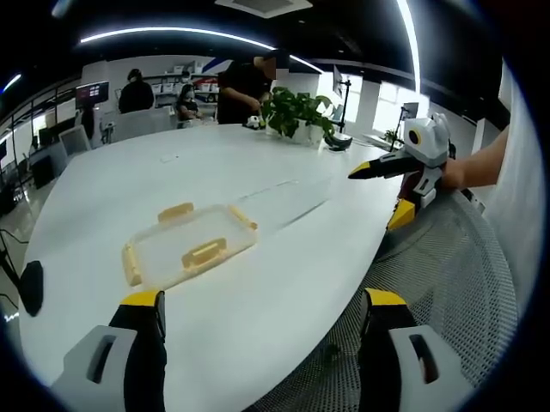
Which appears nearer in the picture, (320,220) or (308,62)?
(320,220)

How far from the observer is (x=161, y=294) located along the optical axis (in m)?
0.087

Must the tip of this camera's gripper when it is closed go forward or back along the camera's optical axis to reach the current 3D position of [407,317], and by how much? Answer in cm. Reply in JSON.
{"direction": "back", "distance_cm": 6.5}

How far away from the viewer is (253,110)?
1405 mm

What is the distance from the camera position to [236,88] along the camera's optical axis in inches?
53.77

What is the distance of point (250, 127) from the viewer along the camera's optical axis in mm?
1146

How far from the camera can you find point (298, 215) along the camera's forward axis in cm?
32.8

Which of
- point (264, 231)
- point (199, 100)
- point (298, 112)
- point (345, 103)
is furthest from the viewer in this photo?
point (199, 100)

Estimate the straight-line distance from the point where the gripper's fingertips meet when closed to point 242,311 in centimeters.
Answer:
7.4

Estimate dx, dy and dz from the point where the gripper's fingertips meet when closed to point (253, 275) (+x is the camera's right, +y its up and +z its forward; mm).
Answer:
(-20, -30, 82)

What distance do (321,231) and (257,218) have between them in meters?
0.111

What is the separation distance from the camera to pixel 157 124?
1.053 meters

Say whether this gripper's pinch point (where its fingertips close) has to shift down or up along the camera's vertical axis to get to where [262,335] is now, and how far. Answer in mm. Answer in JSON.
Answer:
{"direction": "down", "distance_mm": 72}

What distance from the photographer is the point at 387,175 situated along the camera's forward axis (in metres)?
0.280

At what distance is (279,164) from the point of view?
0.555 meters

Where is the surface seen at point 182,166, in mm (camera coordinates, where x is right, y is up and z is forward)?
(-252, 119, 463)

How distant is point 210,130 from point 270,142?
0.443 m

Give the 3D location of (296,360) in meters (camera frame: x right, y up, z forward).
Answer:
(0.023, -0.141, 0.124)

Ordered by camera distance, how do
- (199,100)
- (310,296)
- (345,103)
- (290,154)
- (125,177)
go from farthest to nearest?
(199,100)
(345,103)
(290,154)
(125,177)
(310,296)

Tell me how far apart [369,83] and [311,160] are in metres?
5.504

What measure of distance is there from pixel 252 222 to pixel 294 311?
154mm

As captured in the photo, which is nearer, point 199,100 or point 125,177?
point 125,177

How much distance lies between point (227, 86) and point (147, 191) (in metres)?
1.516

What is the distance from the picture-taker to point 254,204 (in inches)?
13.38

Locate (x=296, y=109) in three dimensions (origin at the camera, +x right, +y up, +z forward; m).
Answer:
(0.118, 0.464, 0.761)

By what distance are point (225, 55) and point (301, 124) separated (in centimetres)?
450.6

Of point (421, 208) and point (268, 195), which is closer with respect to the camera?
point (421, 208)
